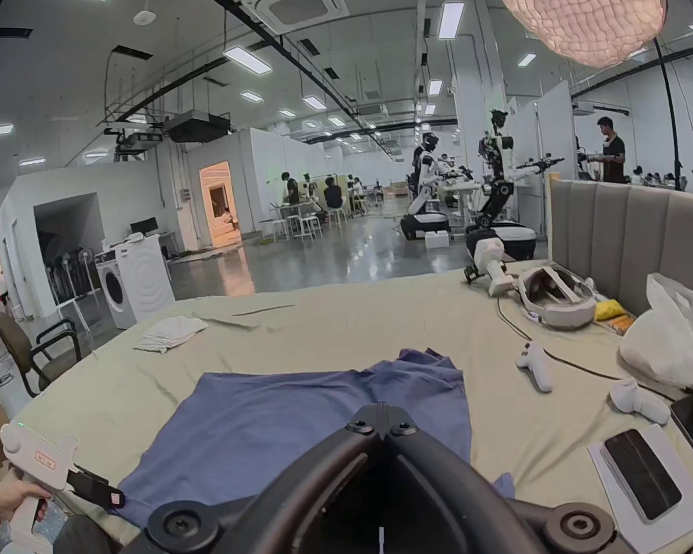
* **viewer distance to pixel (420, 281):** 3.7 feet
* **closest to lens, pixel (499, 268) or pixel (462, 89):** pixel (499, 268)
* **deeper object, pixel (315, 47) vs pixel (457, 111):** pixel (315, 47)
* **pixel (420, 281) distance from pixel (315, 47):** 26.3 feet
